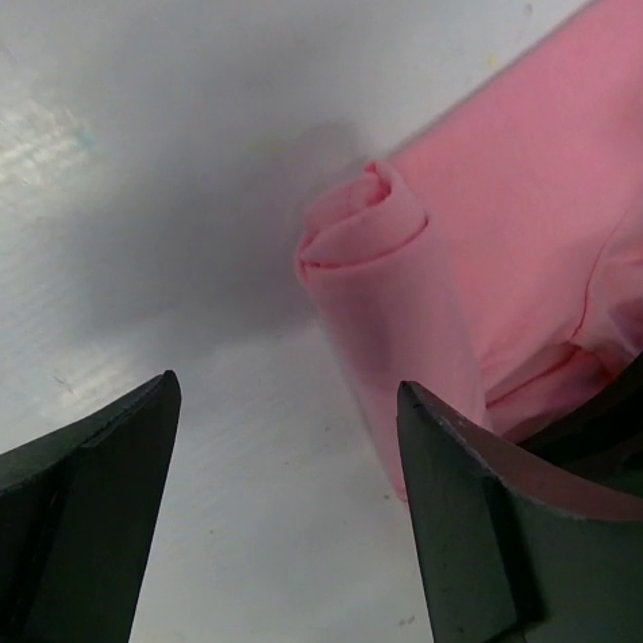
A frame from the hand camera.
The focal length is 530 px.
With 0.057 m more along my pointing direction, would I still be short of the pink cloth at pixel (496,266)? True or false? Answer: True.
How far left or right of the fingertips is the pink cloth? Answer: Right: 0.083 m.
